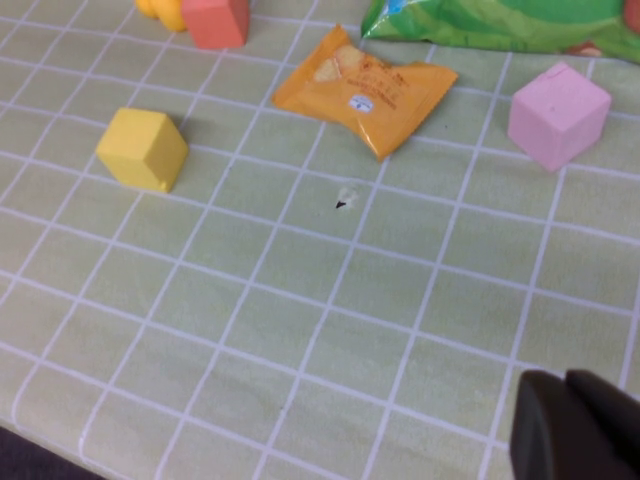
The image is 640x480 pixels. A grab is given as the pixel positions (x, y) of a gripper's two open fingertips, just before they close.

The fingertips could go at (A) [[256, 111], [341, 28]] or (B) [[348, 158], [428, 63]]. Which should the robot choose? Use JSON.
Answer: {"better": "B", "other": "slips"}

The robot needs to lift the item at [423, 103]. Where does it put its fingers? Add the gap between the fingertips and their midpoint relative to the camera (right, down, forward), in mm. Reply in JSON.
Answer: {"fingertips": [[364, 164], [470, 79]], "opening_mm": 86, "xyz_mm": [61, -80, 367]}

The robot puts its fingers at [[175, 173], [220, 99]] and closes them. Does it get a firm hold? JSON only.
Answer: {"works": false, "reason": "finger_hits_object"}

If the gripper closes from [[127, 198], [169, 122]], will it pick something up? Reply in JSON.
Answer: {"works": true}

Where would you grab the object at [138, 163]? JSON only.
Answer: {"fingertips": [[112, 207], [173, 112]]}

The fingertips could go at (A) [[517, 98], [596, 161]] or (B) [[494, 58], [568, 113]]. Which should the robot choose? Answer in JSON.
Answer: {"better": "A", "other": "finger_hits_object"}

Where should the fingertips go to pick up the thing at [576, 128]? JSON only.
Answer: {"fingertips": [[471, 134], [638, 117]]}

